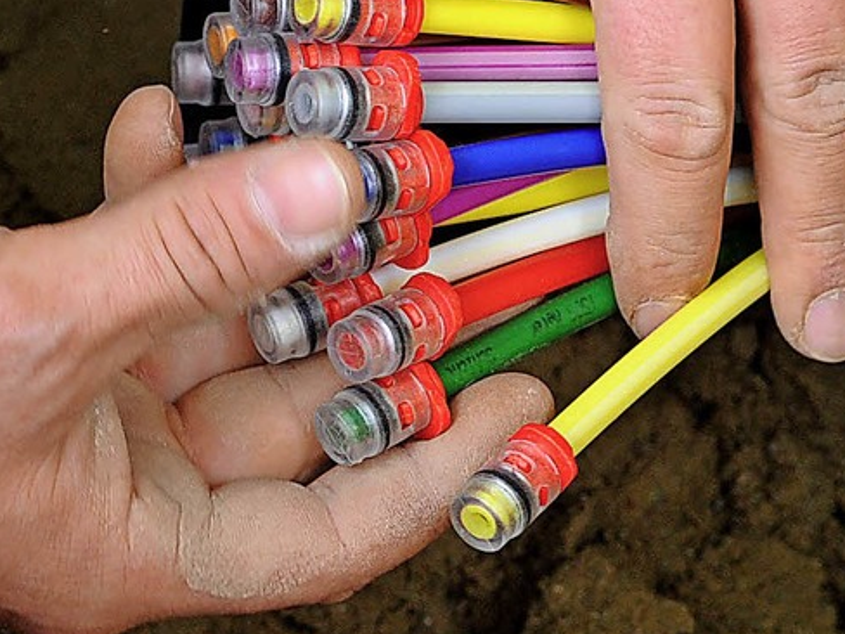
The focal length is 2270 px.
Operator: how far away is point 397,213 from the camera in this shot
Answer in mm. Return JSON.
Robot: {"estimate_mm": 364}
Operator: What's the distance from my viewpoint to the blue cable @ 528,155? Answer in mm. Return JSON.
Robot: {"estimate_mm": 386}
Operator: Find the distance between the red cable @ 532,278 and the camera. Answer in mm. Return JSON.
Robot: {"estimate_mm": 397}
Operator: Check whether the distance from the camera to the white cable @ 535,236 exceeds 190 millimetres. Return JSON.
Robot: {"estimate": true}
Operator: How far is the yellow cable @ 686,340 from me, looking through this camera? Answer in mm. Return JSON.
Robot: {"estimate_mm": 384}
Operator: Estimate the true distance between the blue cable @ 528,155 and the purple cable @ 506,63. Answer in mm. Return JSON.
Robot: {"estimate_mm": 16}
